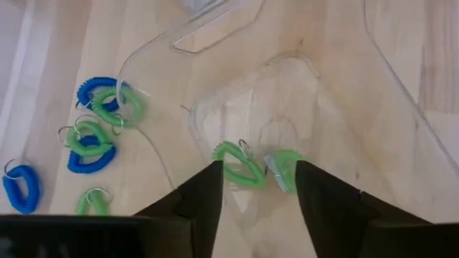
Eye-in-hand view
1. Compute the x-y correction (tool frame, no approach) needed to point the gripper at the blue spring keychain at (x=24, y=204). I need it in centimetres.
Left 24.5 cm and down 11.1 cm
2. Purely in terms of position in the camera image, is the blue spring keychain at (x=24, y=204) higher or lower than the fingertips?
Lower
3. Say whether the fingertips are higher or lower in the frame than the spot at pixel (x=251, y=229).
Higher
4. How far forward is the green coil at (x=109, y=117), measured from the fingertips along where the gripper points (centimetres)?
~14.8 cm
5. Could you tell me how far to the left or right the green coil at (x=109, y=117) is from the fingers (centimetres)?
Left 14.6 cm
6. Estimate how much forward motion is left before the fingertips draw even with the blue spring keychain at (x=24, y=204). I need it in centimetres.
~11.9 cm
